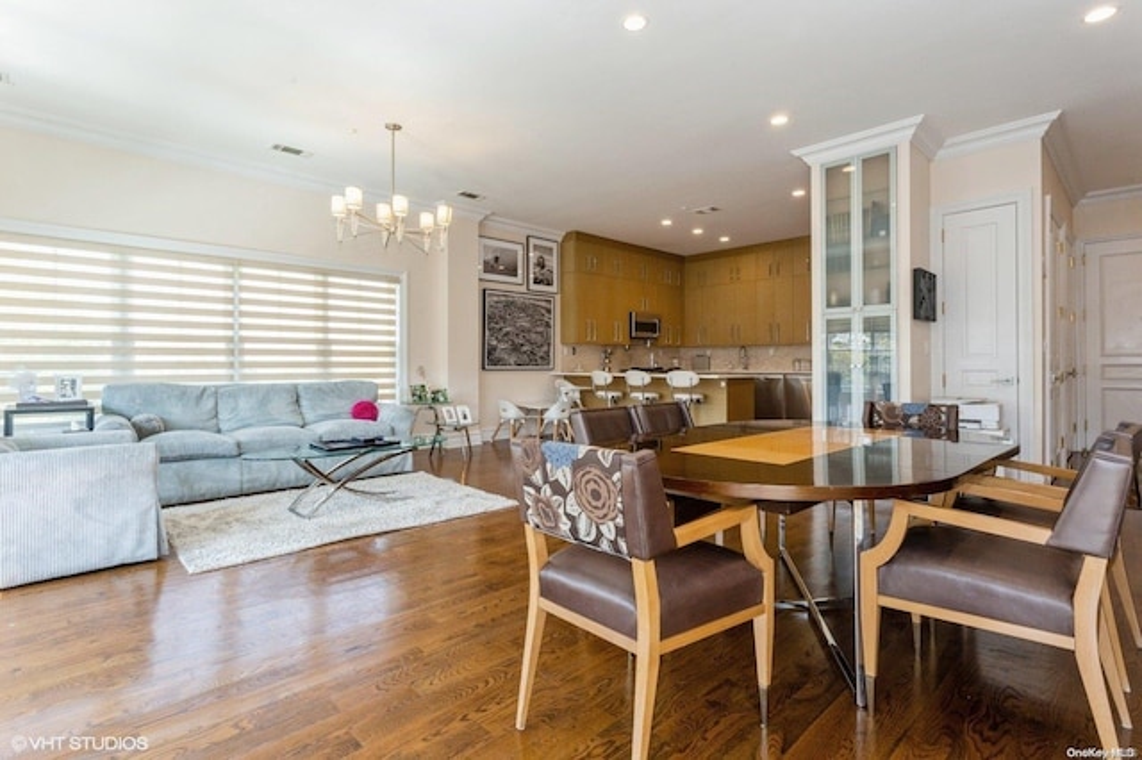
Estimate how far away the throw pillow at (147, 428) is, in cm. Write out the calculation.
Edge pixels: (134, 430), (163, 419)
True size ≈ 23.4 cm
Apparent size = √((163 − 134)² + (430 − 419)²) = 31 px
Focal length ≈ 580 px
Distance = focal length × true size ÷ apparent size = 580 × 23.4 ÷ 31 = 437.8 cm
